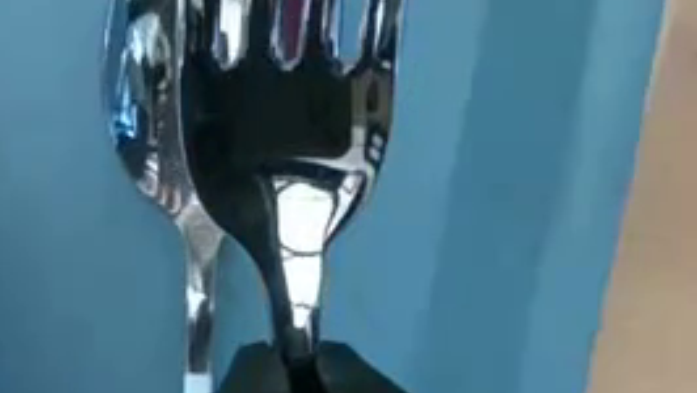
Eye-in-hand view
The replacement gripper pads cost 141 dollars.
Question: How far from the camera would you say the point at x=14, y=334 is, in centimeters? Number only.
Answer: 14.3

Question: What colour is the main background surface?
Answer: Blue

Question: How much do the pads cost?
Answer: 141 dollars

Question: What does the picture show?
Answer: A shiny metal fork is seen close up in front of a spoon, over a blue surface with a beige area at the right.

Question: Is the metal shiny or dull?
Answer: Shiny

